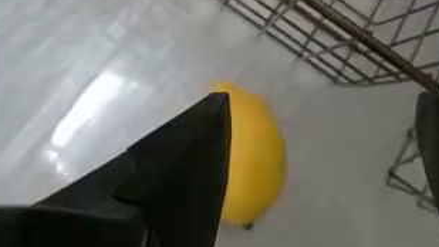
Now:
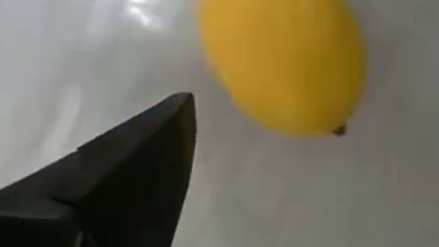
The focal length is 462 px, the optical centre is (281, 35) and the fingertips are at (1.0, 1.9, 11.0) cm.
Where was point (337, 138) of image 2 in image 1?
[246, 232]
